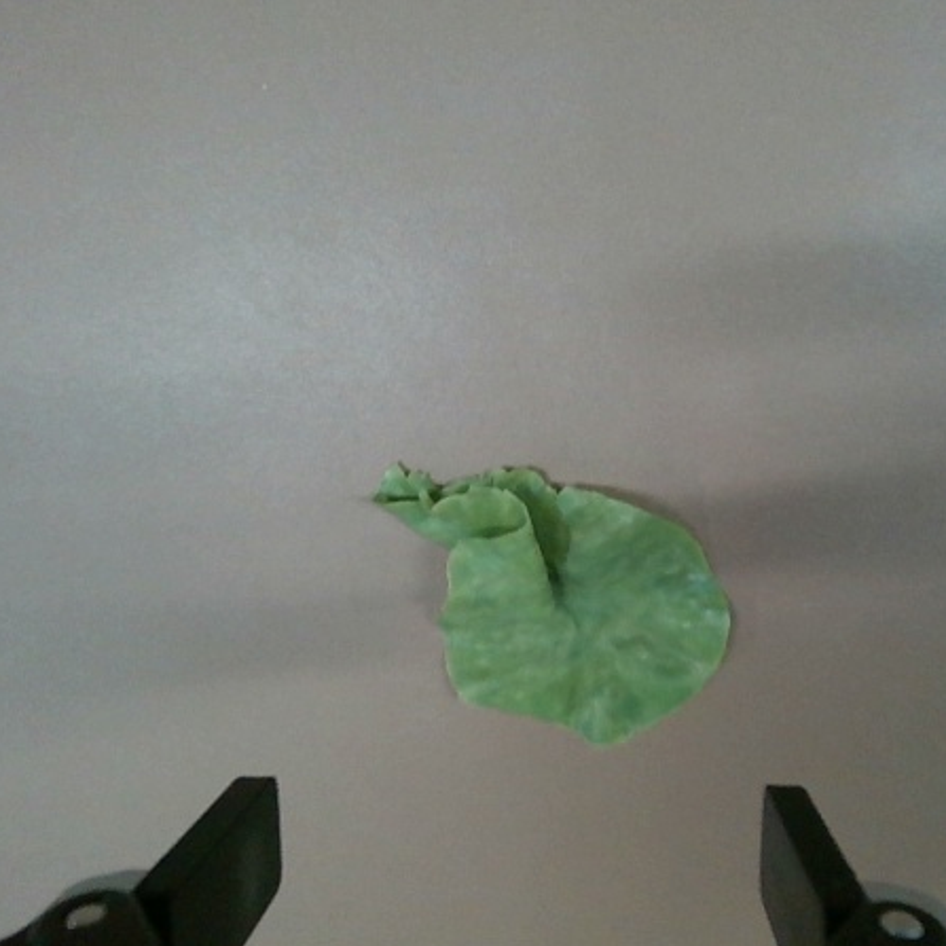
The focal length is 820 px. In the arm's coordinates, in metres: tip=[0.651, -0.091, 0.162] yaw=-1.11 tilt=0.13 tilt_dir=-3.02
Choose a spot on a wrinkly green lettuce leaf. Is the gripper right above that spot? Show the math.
Wrinkly green lettuce leaf: at (583, 621)
Spot straight below the gripper: (565, 587)
Error right in the picture ≈ 0.007 m
Error up in the picture ≈ -0.016 m
Picture right, in the arm's axes = (cos(yaw), sin(yaw)) = (cos(-1.11), sin(-1.11)) = (0.445, -0.896)
Picture up, in the arm's axes = (-sin(yaw), cos(yaw)) = (0.896, 0.445)
Move = error right × picture right + error up × picture up = 0.007 × (0.445, -0.896) + (-0.016) × (0.896, 0.445) = (-0.011, -0.013) m
New position = tip + move = (0.651, -0.091) + (-0.011, -0.013) = (0.640, -0.104) m
Distance to move = √((-0.011)² + (-0.013)²) = 0.017 m
Lined up (within 0.02 m)? 0.017 < 0.02, so yes
